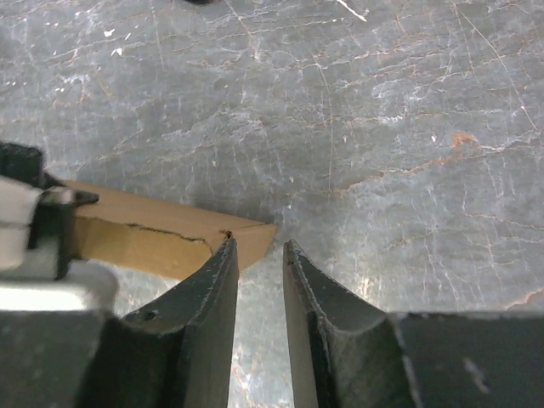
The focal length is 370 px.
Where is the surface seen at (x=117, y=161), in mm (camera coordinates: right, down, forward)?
(-150, -41, 352)

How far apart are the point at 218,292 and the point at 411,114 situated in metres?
0.28

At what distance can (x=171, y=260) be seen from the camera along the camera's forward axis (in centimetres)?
19.4

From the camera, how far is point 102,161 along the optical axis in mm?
355

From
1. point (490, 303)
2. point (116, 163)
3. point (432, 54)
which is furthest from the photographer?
point (116, 163)

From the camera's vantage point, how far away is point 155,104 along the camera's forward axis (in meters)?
0.35

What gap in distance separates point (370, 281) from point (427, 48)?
0.21 meters

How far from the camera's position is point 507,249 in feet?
0.95

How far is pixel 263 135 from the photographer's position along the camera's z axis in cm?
33.2

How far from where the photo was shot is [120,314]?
33.4cm

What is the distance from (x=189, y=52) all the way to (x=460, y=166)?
266 millimetres

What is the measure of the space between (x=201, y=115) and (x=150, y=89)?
0.199ft

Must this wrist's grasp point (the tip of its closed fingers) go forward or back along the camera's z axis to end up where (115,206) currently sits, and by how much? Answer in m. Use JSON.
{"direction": "forward", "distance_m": 0.079}

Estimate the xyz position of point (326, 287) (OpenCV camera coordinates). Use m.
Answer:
(0.014, 0.021, 0.095)

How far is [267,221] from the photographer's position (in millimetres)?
322

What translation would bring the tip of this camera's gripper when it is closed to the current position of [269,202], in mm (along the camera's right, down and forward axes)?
(3, -18, 175)

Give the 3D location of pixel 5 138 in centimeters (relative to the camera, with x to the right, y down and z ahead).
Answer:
(-28.0, -6.9, 37.6)

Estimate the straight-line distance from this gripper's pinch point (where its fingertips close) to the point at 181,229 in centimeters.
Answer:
6.6

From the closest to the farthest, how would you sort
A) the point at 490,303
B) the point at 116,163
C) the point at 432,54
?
the point at 490,303, the point at 432,54, the point at 116,163

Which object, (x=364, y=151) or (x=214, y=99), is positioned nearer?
(x=364, y=151)

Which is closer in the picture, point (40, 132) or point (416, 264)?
point (416, 264)

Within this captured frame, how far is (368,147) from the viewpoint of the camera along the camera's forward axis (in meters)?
0.32

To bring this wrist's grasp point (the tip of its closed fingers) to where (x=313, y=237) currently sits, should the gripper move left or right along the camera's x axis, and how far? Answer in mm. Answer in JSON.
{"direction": "right", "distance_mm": 40}

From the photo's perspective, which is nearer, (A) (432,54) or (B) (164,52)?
(A) (432,54)

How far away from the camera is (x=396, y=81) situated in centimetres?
31.9

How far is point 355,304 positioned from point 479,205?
0.855 ft

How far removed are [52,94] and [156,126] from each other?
0.412 feet
